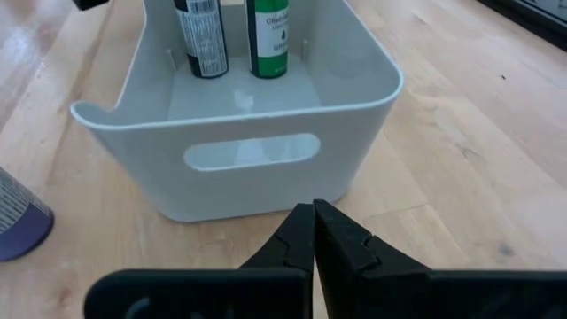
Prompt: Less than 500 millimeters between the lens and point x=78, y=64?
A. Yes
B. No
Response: A

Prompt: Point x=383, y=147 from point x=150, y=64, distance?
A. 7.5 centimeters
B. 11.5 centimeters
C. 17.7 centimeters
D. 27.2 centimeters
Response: C

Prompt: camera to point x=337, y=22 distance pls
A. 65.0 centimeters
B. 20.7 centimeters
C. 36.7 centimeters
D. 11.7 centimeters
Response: B

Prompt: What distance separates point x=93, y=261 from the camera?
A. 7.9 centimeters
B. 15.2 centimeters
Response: B

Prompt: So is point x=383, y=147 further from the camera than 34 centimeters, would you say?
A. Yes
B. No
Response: B

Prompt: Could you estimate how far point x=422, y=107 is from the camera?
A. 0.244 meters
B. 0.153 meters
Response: A

